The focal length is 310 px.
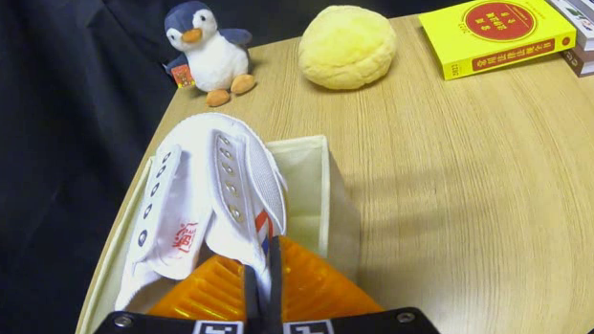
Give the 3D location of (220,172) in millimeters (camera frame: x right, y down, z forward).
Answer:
(-37, 4, 150)

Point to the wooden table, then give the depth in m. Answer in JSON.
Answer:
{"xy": [501, 184], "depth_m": 0.323}

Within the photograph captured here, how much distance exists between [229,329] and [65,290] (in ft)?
3.20

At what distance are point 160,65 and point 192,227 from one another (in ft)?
3.05

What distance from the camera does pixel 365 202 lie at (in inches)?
14.93

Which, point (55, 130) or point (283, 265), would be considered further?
point (55, 130)

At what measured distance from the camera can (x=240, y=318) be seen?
92 mm

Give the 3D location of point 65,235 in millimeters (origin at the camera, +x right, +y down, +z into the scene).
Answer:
(-658, 274, 725)

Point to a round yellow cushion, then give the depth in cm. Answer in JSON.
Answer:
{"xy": [347, 47], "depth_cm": 41.8}

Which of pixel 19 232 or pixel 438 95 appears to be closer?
pixel 438 95

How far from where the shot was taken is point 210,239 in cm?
13.2

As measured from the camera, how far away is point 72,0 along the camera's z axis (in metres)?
0.60

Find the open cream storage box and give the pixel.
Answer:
[324, 188]

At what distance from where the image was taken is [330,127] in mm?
465

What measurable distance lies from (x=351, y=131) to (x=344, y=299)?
36.8 centimetres

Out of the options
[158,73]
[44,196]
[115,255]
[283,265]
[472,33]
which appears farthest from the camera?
[158,73]

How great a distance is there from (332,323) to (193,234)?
0.255 feet

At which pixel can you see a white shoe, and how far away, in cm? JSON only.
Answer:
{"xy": [206, 198], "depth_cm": 13.9}

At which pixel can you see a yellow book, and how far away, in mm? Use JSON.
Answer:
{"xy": [496, 31], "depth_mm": 388}

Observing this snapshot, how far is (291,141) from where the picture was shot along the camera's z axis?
0.795 feet

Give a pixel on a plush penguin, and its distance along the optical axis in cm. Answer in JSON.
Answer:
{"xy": [209, 52], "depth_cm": 51.7}

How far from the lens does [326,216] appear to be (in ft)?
0.65

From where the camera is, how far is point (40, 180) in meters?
0.66
